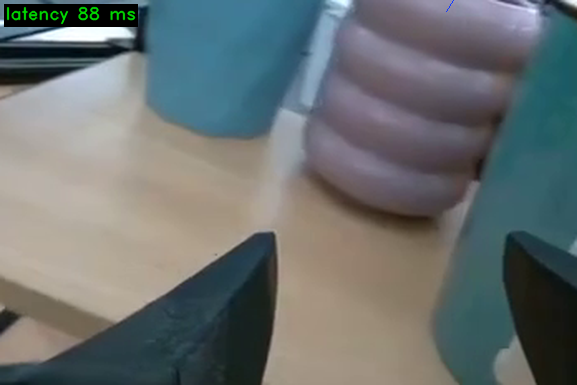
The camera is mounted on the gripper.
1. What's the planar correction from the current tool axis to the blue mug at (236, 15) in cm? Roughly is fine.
left: 6, up: 3
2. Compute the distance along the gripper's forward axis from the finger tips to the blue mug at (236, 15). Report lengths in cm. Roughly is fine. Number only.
15
